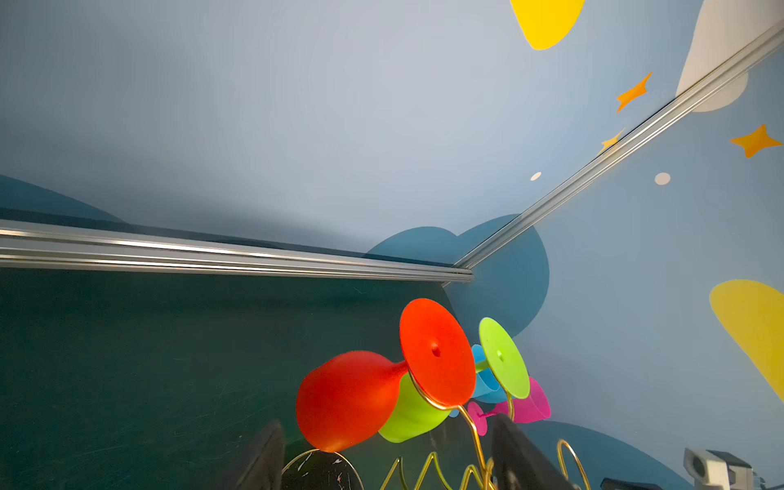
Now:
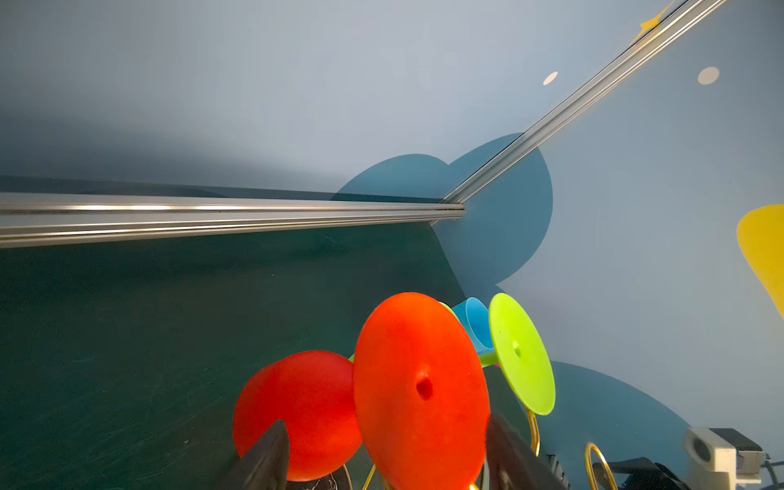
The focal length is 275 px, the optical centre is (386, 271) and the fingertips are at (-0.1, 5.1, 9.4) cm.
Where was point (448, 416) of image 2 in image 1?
[447, 365]
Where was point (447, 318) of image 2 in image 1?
[449, 317]
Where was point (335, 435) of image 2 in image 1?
[374, 400]
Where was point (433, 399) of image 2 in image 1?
[441, 358]
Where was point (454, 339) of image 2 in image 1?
[453, 328]
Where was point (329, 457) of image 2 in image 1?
[369, 415]
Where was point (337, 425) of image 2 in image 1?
[375, 394]
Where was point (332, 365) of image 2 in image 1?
[372, 356]
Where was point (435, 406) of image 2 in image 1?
[442, 362]
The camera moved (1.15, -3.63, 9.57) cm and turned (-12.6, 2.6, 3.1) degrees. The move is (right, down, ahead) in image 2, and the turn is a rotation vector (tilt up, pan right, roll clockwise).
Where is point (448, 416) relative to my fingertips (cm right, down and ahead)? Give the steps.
In image 1: (447, 365)
Lens distortion: small
Without the rotation = (447, 365) rotated by (12.6, -2.6, -3.1) degrees = (435, 298)
Disparity in y = 298 - 416 = -118 px
Pixels from centre = 298 - 271 = 27 px
Depth = (focal length × move down - pixels from centre × move ahead) / disparity = (275 × (-3.63) - 27 × 9.57) / (-118) = (-998.25 - 258.39) / (-118) = -1256.64 / (-118) = 10.6 cm
Right of the camera ≈ 2.4 cm
Down from the camera ≈ 5.2 cm
From the fingertips = (right, down, depth) - fingertips = (2.4, 5.2, 10.6) - (-0.1, 5.1, 9.4) = (2.5, 0.1, 1.2) cm
Would closing now pinch that exact spot? maybe
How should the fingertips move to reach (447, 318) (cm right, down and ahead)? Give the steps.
In image 1: (449, 317)
Lens distortion: small
Without the rotation = (449, 317) rotated by (12.6, -2.6, -3.1) degrees = (436, 253)
Disparity in y = 253 - 318 = -65 px
Pixels from centre = 253 - 271 = -18 px
Depth = (focal length × move down - pixels from centre × move ahead) / disparity = (275 × (-3.63) - (-18) × 9.57) / (-65) = (-998.25 - (-172.26)) / (-65) = -825.99 / (-65) = 12.7 cm
Right of the camera ≈ 2.8 cm
Down from the camera ≈ 2.0 cm
From the fingertips = (right, down, depth) - fingertips = (2.8, 2.0, 12.7) - (-0.1, 5.1, 9.4) = (2.9, -3.1, 3.3) cm
Would closing now pinch that exact spot? no
